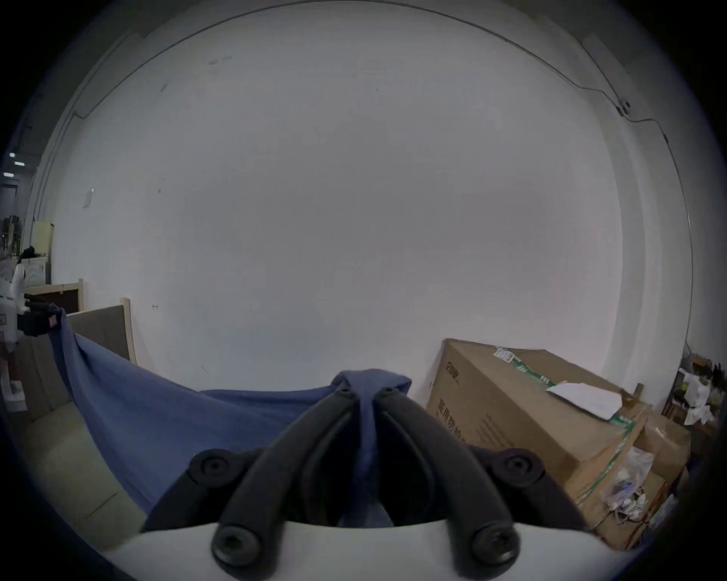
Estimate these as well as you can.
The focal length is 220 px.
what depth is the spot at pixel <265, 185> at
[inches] around 25.9 in
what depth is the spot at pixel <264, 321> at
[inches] around 28.0 in
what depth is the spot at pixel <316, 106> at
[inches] around 24.5 in
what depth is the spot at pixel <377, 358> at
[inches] around 28.8 in
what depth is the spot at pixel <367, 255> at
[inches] around 27.2 in
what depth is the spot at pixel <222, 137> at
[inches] around 24.6 in
